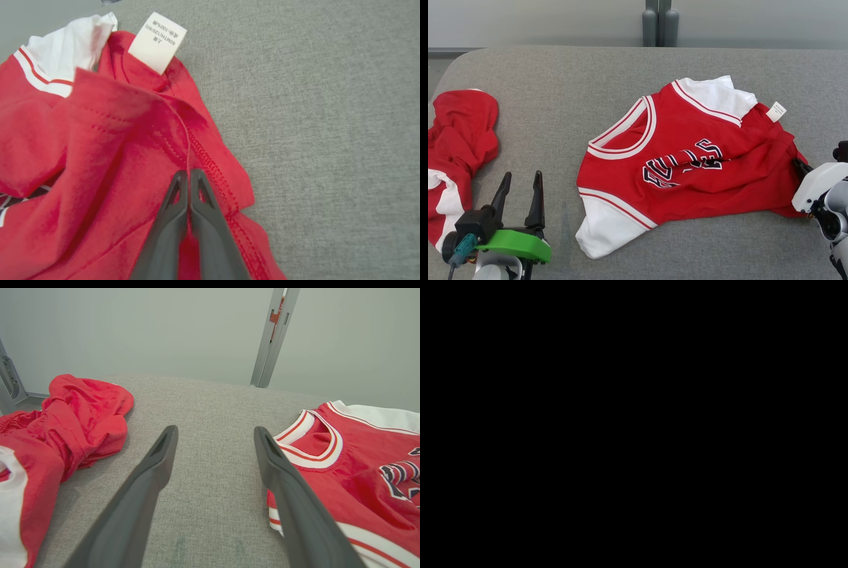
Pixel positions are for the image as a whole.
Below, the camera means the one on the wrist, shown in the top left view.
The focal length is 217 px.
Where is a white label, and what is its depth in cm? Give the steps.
Position in the image: (158, 42)
Opposite edges: (144, 63), (170, 20)
Apparent span = sqrt((170 - 144)^2 + (63 - 20)^2) = 50 px
Real span: about 3.2 cm
Depth = focal length * real span / apparent span = 217 * 3.2 / 50 = 13.9 cm
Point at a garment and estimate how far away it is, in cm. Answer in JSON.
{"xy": [52, 155], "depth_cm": 12.6}
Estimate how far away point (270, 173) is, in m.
0.119
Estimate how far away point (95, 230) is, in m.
0.116
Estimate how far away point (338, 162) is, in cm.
11.1
